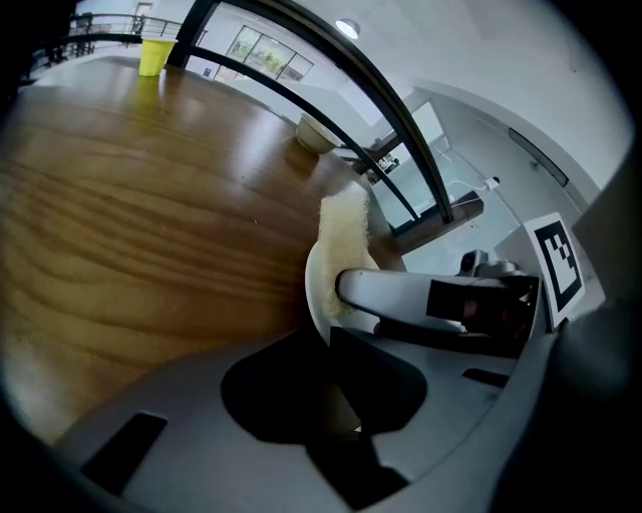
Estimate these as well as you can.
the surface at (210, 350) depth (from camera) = 68mm
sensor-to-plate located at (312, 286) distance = 129mm
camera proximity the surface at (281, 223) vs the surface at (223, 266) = The surface at (223, 266)
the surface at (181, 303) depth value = 67mm
